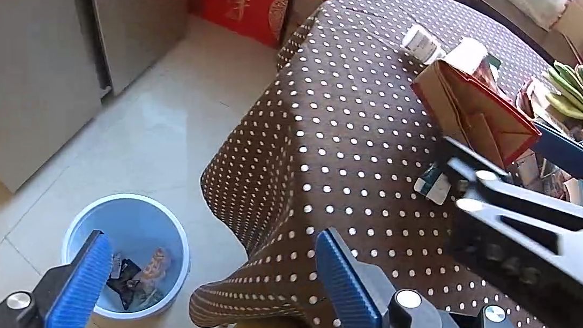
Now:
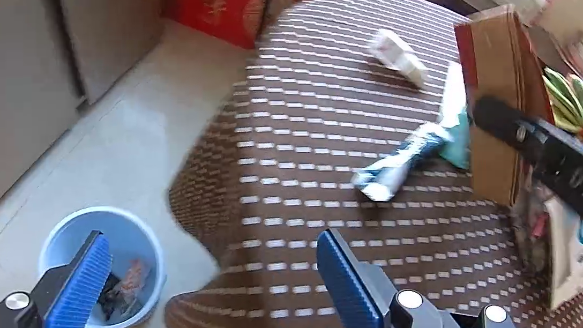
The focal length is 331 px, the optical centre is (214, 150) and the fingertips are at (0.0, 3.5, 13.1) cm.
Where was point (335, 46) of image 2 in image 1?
[370, 39]
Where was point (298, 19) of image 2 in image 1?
[331, 14]
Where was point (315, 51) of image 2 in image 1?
[351, 45]
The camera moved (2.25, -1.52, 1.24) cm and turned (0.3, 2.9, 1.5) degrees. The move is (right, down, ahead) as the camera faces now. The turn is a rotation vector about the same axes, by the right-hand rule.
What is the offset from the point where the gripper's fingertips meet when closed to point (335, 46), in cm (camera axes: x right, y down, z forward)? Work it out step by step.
In image 1: (370, 39)
Lens distortion: too large to triangulate
Depth by eye ≈ 27.4 cm
Right of the camera ≈ 11.0 cm
Down from the camera ≈ -9.4 cm
Offset = (right, down, depth) − fingertips = (11.0, -9.4, 27.4) − (0.0, 3.5, 13.1) = (11.0, -12.9, 14.3) cm
Between the fingers? no
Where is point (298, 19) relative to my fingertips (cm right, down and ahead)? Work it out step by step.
In image 1: (331, 14)
Lens distortion: too large to triangulate
Depth by eye ≈ 29.3 cm
Right of the camera ≈ 8.1 cm
Down from the camera ≈ -12.6 cm
Offset = (right, down, depth) − fingertips = (8.1, -12.6, 29.3) − (0.0, 3.5, 13.1) = (8.1, -16.1, 16.2) cm
Between the fingers? no
